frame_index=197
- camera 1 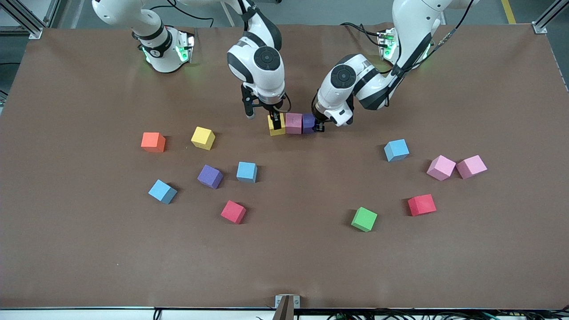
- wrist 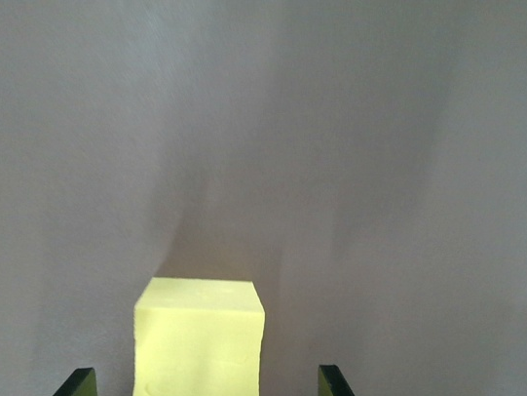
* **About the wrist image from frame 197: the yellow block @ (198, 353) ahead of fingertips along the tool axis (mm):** 14
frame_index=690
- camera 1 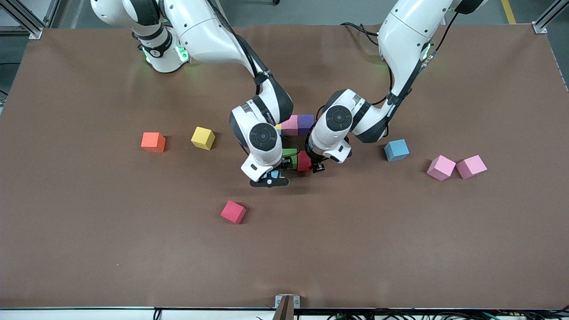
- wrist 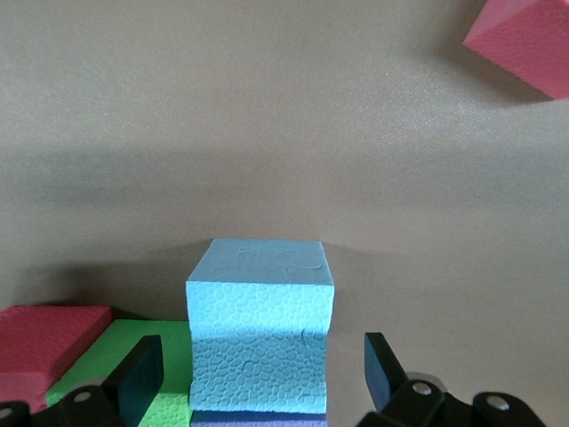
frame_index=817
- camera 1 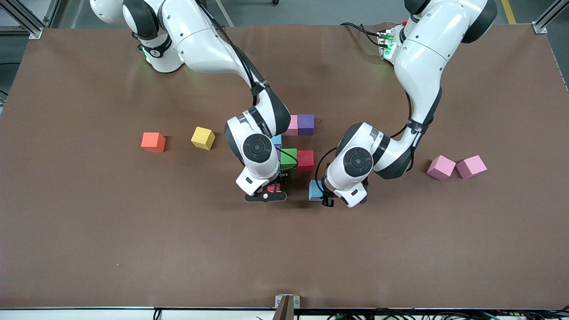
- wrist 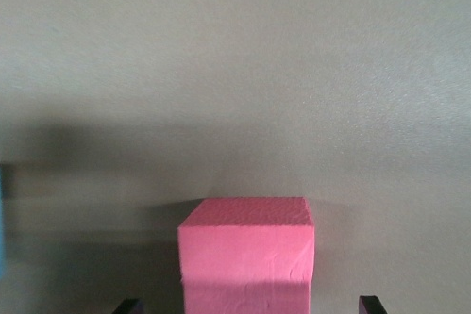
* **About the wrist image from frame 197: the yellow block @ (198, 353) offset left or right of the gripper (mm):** 5 to the left
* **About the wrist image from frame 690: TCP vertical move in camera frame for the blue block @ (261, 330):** up
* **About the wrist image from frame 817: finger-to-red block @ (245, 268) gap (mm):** 22
